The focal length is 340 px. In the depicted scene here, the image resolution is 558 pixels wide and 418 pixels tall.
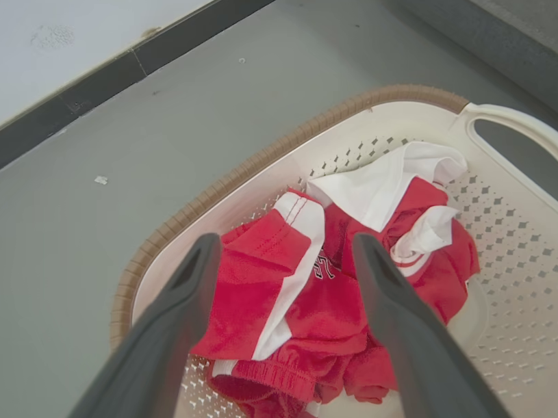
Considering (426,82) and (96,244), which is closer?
(96,244)

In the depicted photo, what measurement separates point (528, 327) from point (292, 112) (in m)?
0.349

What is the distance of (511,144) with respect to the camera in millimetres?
400

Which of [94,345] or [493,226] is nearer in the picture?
[493,226]

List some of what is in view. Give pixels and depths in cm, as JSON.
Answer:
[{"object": "basket", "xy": [546, 282], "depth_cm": 23.6}]

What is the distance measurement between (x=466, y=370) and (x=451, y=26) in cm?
46.2

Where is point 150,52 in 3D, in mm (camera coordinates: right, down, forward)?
(-175, -216, 466)

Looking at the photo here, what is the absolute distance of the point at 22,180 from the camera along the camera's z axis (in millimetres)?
433

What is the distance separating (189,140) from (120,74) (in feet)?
0.454

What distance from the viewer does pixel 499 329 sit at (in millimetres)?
273

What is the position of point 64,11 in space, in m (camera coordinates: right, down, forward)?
(-0.235, -0.217, 0.370)

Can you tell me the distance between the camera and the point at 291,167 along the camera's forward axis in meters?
0.257

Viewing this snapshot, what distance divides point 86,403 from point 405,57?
0.534 meters

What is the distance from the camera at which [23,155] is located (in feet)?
1.471

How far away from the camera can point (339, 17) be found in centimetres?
51.3

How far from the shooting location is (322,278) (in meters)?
0.287

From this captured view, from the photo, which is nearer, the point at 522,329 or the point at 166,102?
the point at 522,329

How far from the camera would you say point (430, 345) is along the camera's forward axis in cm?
6.5
